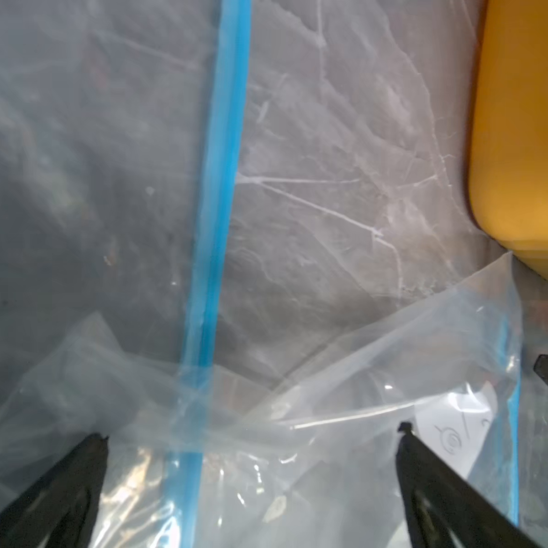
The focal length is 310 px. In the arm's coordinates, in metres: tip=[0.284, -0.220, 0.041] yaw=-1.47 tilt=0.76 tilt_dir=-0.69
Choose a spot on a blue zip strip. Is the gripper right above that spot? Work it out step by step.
Blue zip strip: pixel (233, 48)
Where the gripper would land: (211, 414)
Offset right in the picture ≈ 0.007 m
Offset up in the picture ≈ 0.140 m
Picture right, in the arm's axes = (cos(yaw), sin(yaw)) = (cos(-1.47), sin(-1.47)) = (0.101, -0.995)
Picture up, in the arm's axes = (-sin(yaw), cos(yaw)) = (0.995, 0.101)
Move = offset right × picture right + offset up × picture up = 0.007 × (0.101, -0.995) + 0.140 × (0.995, 0.101) = (0.140, 0.007) m
New position = tip + move = (0.284, -0.220) + (0.140, 0.007) = (0.424, -0.213) m
Distance to move = √(0.140² + 0.007²) = 0.140 m
Lined up (within 0.02 m)? 0.140 ≥ 0.02, so no
